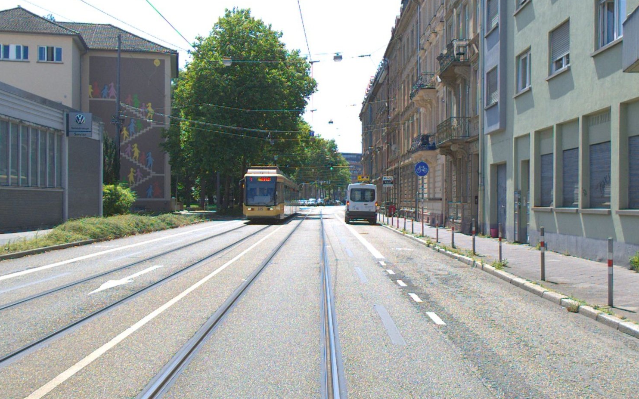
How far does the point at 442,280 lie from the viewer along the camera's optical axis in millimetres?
13852

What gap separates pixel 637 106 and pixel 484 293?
630 centimetres

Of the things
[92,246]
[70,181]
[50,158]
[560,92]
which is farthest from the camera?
[70,181]

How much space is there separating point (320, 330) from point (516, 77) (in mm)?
18143

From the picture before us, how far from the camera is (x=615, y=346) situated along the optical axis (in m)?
7.69

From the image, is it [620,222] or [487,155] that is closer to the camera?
[620,222]

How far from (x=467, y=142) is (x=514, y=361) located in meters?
25.6

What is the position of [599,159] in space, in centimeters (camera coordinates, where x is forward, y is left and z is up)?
(1734, -705, 96)

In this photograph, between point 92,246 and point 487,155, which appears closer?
point 92,246

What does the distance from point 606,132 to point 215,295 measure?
35.4ft

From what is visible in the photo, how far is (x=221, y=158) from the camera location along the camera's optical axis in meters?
56.6

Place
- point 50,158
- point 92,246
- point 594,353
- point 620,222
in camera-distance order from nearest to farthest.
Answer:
1. point 594,353
2. point 620,222
3. point 92,246
4. point 50,158

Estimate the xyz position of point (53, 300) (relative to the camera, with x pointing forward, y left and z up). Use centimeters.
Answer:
(1058, 402, -145)

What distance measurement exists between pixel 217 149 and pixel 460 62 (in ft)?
92.4

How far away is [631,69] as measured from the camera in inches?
548

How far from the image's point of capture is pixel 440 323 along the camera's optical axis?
9.10 metres

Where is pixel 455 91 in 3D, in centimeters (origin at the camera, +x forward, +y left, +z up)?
(3463, -680, 515)

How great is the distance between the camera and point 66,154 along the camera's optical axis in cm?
3630

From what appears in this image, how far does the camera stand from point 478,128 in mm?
30032

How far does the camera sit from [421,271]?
1569 centimetres

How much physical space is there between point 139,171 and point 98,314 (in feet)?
181

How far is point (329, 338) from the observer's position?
7828 mm

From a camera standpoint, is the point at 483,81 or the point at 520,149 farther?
the point at 483,81
